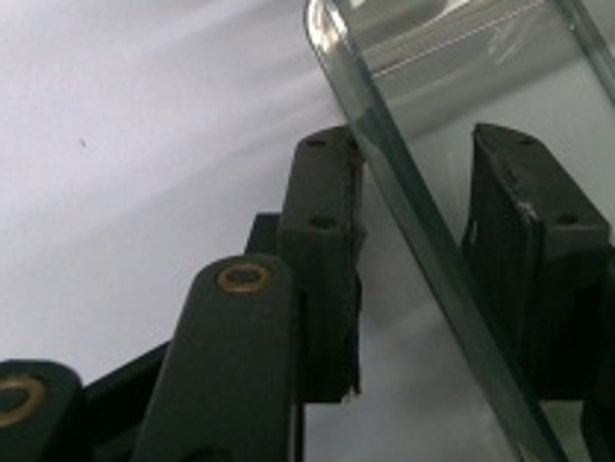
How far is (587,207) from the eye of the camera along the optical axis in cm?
7.3

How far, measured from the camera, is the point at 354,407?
0.109 metres

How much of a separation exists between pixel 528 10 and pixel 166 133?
0.070m

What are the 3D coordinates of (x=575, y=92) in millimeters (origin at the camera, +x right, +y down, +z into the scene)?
(49, -25, 111)

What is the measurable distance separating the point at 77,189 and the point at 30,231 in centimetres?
1.0

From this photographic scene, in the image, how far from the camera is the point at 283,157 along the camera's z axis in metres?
0.113

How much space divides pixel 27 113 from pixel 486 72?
0.268ft

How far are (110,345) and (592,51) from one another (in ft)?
0.328

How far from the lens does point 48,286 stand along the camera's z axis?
0.370 ft

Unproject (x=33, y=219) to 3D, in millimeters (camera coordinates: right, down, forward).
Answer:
(-46, -2, 114)

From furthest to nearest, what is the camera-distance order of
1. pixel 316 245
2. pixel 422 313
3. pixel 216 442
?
pixel 422 313 > pixel 316 245 > pixel 216 442

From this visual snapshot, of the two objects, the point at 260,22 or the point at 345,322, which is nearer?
the point at 345,322

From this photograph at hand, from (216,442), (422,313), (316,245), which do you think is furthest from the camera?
(422,313)

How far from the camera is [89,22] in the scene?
117 millimetres

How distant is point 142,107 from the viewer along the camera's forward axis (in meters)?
0.115

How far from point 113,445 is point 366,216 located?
0.060m

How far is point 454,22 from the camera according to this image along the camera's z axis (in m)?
0.112

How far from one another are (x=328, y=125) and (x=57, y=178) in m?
0.048

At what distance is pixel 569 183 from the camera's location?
0.256ft

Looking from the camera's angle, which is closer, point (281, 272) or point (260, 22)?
point (281, 272)

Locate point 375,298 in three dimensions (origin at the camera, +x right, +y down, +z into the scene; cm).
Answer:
(1.2, 1.1, 11.0)

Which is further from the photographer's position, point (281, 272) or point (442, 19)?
point (442, 19)

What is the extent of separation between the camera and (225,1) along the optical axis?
116 mm
